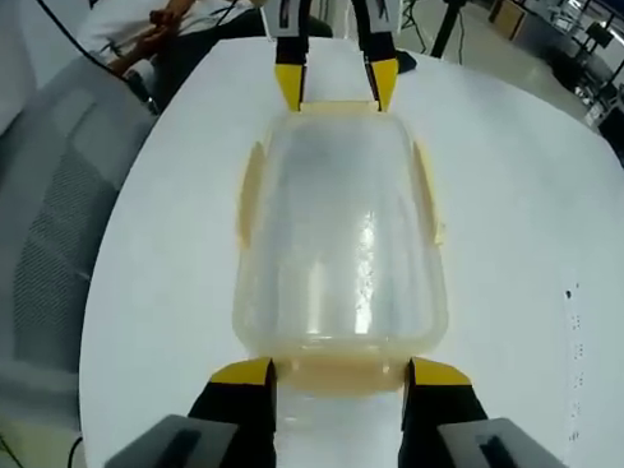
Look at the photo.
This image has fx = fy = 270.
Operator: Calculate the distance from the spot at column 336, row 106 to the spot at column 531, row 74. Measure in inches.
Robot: 146.4 inches.
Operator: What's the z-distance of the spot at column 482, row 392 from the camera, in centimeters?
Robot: 19.1 centimeters.
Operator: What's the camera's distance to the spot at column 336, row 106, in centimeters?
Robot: 18.7 centimeters.
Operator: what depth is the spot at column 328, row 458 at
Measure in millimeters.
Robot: 172 millimeters.
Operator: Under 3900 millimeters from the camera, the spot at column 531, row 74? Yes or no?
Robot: Yes.
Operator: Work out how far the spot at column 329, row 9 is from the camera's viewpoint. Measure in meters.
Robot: 1.326 meters.
